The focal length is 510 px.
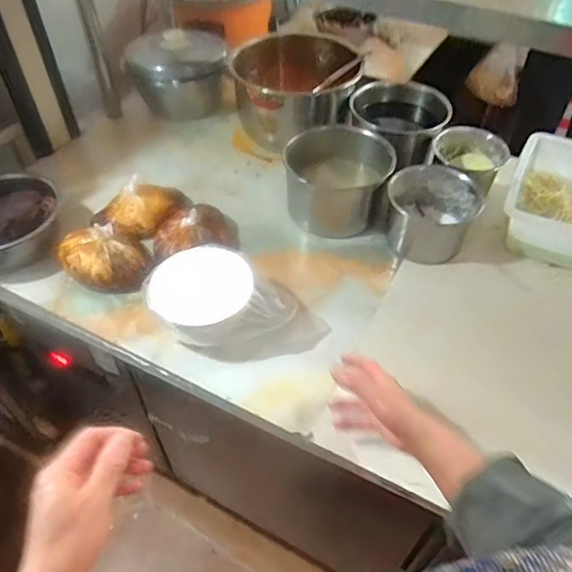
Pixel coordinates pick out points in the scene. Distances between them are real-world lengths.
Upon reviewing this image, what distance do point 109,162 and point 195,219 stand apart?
0.54 meters

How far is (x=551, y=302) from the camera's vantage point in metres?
0.91

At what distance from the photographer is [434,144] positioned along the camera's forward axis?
39.85 inches

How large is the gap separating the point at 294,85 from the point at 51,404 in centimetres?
115.1

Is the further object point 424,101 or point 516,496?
point 424,101

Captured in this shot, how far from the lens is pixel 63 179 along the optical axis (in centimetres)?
129.9

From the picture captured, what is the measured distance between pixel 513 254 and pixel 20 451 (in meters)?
1.47

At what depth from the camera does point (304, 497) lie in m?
1.22

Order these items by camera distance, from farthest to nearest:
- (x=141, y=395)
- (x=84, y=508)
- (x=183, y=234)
(x=141, y=395) → (x=183, y=234) → (x=84, y=508)

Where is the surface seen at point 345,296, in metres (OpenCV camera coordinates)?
(0.100, 0.018, 0.860)

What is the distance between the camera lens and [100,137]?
50.41 inches

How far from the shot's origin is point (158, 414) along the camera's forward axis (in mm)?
1036

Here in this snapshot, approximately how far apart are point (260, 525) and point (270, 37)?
1.15m

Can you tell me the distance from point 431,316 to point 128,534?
1.03 m

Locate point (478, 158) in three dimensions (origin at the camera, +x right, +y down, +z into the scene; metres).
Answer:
(0.391, -0.259, 1.044)

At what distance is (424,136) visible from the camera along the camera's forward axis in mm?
1022

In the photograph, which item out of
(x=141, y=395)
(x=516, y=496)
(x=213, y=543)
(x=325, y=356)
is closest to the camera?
(x=516, y=496)

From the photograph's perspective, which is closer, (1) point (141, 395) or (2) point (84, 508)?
(2) point (84, 508)

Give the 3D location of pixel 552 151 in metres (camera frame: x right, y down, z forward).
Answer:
(0.548, -0.277, 1.056)

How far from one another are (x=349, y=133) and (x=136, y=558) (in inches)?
47.11

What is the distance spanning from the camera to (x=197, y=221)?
89.4 cm

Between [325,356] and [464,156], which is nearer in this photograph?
[325,356]

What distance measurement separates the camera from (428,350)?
873 mm
